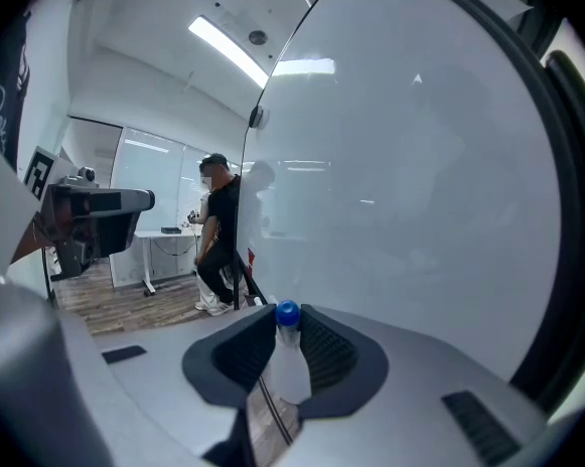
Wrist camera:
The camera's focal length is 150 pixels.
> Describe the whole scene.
A gripper holds a small white bottle with a blue top between its dark jaws, in front of a large whiteboard. In the background, a person in dark clothes and a cap sits near a white table in a bright room with a wood-look floor. Another piece of dark equipment is visible on the left.
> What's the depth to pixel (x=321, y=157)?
Estimated at 20.0 cm.
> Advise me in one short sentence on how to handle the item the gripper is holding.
Keep it upright and grip it gently so it isn't squeezed or dropped.
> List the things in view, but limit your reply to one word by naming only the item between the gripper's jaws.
Bottle
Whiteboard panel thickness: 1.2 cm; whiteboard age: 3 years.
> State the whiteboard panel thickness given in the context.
1.2 cm
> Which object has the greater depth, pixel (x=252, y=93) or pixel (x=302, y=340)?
Pixel (x=252, y=93) is the farther one.
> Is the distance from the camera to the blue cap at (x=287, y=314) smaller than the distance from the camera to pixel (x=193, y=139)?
yes
